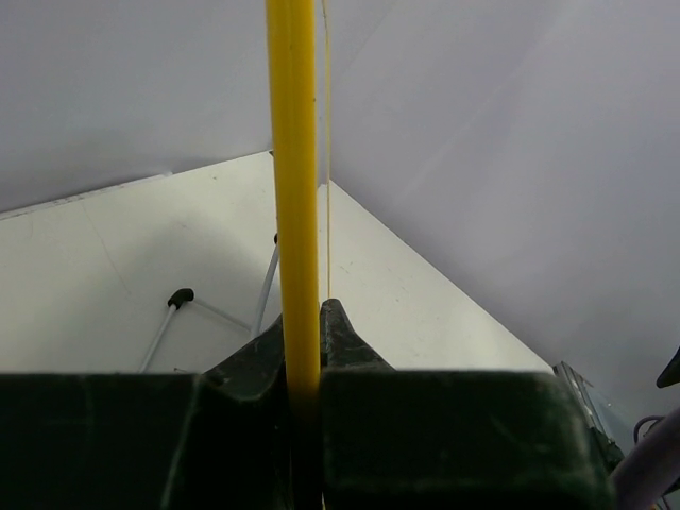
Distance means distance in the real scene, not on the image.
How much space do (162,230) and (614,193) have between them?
781 mm

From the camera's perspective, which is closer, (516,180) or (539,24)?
(539,24)

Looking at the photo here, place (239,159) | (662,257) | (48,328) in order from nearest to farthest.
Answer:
(48,328) < (239,159) < (662,257)

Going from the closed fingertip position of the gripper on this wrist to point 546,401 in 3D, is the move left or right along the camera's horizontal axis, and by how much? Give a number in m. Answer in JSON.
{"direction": "right", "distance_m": 0.023}

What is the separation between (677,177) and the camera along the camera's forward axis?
28.55 inches

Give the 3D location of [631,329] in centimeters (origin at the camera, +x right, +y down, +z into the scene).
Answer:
(61.1, 14.5, 84.1)

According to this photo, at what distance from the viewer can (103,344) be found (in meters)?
0.280

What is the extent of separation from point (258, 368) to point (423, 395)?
0.056 metres

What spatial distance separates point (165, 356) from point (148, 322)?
0.032 m

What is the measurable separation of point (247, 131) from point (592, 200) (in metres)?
0.640

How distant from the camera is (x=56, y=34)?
0.805 feet

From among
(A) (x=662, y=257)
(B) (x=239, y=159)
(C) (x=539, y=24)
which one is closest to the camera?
(B) (x=239, y=159)

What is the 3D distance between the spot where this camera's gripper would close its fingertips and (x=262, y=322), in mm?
262

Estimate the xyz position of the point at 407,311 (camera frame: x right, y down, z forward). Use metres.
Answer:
(0.111, 0.078, 0.616)

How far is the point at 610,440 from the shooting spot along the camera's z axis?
740 mm

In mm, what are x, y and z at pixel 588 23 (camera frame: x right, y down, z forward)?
(426, -391, 686)

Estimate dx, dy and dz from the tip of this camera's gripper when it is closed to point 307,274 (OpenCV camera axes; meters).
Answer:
(0.001, -0.014, -0.079)

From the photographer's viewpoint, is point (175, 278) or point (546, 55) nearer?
point (175, 278)

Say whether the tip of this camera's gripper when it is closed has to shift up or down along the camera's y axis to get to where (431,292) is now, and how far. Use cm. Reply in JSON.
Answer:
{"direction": "down", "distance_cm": 4.3}

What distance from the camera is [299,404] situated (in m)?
0.079

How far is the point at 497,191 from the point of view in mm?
813

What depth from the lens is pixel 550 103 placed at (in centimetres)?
74.1

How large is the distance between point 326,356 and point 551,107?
817 millimetres

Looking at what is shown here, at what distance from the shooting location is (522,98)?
2.457 ft

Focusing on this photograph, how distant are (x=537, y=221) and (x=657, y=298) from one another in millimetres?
277

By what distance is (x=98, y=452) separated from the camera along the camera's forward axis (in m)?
0.031

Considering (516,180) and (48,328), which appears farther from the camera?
(516,180)
